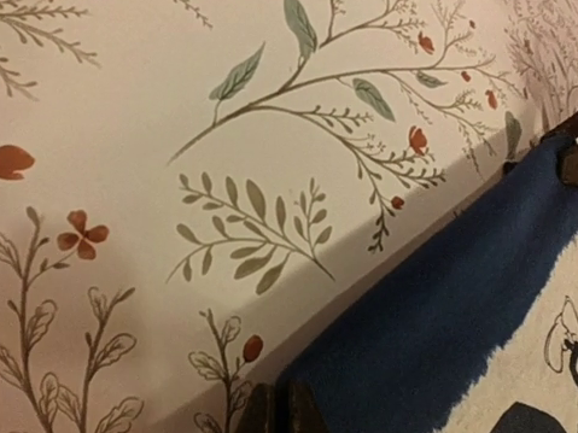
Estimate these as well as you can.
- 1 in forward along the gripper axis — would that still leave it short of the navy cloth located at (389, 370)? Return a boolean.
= False
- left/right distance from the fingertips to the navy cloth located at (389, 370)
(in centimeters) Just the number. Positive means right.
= 3.1
